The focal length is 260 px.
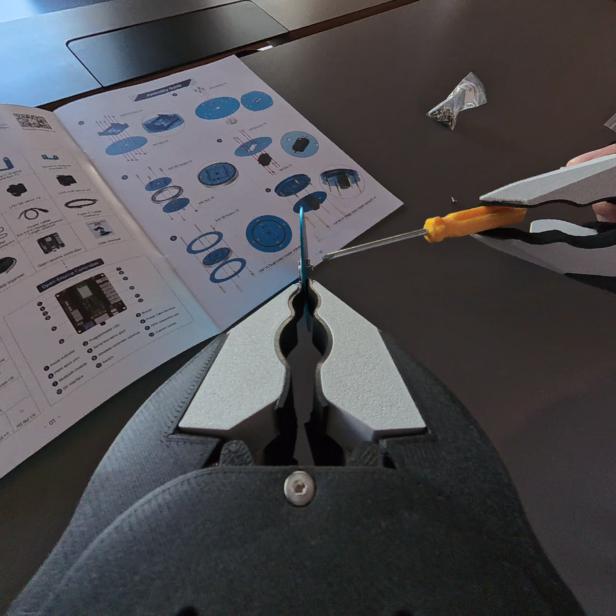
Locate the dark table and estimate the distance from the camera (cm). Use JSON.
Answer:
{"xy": [466, 366], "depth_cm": 20.0}

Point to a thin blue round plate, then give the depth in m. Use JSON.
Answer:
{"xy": [303, 240], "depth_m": 0.136}

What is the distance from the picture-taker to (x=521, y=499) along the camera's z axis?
6.63 inches

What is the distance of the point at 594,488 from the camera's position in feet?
0.58

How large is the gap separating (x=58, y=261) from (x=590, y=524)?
1.299 feet

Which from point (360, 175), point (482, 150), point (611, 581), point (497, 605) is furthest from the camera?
point (482, 150)

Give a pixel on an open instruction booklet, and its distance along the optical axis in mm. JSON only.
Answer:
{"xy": [150, 216], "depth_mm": 218}

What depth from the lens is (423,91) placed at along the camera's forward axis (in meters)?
0.34

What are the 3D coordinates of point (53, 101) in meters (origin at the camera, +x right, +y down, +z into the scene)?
(-0.255, -0.207, 0.259)

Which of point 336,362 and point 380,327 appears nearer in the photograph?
point 336,362

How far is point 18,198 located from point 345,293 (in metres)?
0.26

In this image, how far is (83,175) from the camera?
22.0 cm

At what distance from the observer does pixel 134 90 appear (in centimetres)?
27.6

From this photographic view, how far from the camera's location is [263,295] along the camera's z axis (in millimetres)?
204

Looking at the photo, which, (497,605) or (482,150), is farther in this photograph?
(482,150)

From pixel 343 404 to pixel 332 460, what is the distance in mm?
118

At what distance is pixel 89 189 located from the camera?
0.704 feet

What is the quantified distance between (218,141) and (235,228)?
10.9 centimetres

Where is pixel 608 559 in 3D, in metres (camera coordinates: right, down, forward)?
(0.187, 0.156, 0.161)

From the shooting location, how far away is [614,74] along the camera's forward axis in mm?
406
